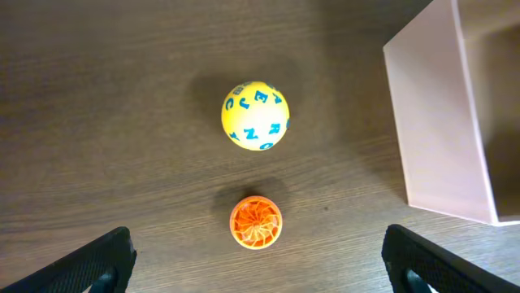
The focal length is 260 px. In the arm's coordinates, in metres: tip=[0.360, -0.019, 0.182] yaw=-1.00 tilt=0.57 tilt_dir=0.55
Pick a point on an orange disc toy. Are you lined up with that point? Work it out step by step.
Orange disc toy: at (255, 220)
Where the gripper would land: (257, 199)
Gap right in the picture ≈ -0.002 m
Gap up in the picture ≈ -0.020 m
Picture right, in the arm's axes = (cos(yaw), sin(yaw)) = (cos(-1.00), sin(-1.00)) = (0.540, -0.841)
Picture up, in the arm's axes = (-sin(yaw), cos(yaw)) = (0.841, 0.540)
Move = gap right * picture right + gap up * picture up = -0.002 * (0.540, -0.841) + (-0.020) * (0.841, 0.540) = (-0.018, -0.009) m
New position = tip + move = (0.360, -0.019) + (-0.018, -0.009) = (0.342, -0.028) m
Length of the move = sqrt((-0.018)^2 + (-0.009)^2) = 0.02012 m
Lined up (within 0.02 m)? 0.02012 >= 0.02, so no
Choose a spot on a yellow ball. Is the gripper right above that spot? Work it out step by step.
Yellow ball: at (255, 108)
Where the gripper would land: (257, 199)
Gap right in the picture ≈ -0.003 m
Gap up in the picture ≈ 0.082 m
Picture right, in the arm's axes = (cos(yaw), sin(yaw)) = (cos(-1.00), sin(-1.00)) = (0.540, -0.841)
Picture up, in the arm's axes = (-sin(yaw), cos(yaw)) = (0.841, 0.540)
Move = gap right * picture right + gap up * picture up = -0.003 * (0.540, -0.841) + 0.082 * (0.841, 0.540) = (0.067, 0.047) m
New position = tip + move = (0.360, -0.019) + (0.067, 0.047) = (0.427, 0.028) m
Length of the move = sqrt(0.067^2 + 0.047^2) = 0.082 m
Lined up (within 0.02 m)? 0.082 >= 0.02, so no
